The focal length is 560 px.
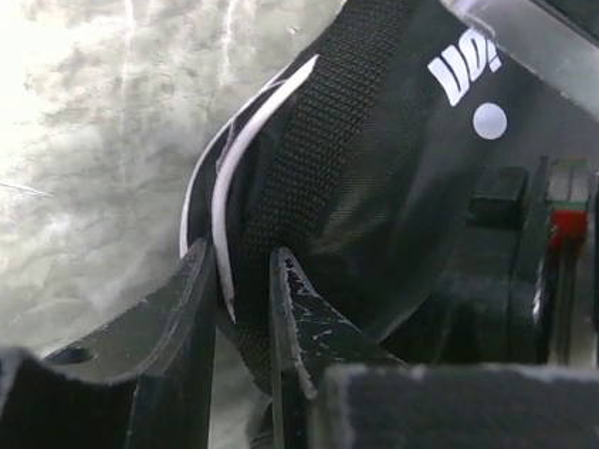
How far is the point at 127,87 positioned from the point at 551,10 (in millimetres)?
109

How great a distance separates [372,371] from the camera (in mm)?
34

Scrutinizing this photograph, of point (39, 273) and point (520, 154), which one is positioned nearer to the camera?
point (39, 273)

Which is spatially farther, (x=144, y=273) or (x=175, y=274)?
(x=144, y=273)

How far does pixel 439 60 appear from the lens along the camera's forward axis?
0.169 m

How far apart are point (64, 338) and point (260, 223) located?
0.216ft

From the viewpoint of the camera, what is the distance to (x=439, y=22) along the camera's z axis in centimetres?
16.6

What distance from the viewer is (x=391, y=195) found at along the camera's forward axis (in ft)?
0.569

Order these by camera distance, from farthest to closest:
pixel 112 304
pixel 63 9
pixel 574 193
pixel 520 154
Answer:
pixel 520 154 → pixel 112 304 → pixel 63 9 → pixel 574 193

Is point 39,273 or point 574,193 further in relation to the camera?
point 39,273

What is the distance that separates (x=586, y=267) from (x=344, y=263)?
79 millimetres

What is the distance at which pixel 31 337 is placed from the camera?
0.503ft

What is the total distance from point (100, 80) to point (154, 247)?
0.050m

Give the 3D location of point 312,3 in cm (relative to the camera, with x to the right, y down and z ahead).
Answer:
(0.4, -6.9, 16.9)

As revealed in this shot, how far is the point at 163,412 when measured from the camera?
66 mm

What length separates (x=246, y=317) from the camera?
15.8 cm

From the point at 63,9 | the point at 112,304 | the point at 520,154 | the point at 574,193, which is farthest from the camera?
the point at 520,154

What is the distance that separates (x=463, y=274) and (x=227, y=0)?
10.7cm

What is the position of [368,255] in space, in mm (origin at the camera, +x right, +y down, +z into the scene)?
(21, 9, 174)

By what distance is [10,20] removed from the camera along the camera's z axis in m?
0.135

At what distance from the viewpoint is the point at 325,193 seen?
16.0 cm

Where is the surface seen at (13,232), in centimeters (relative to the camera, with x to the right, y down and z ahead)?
(-7.7, 0.2, 14.6)

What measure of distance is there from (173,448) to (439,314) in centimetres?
5.3
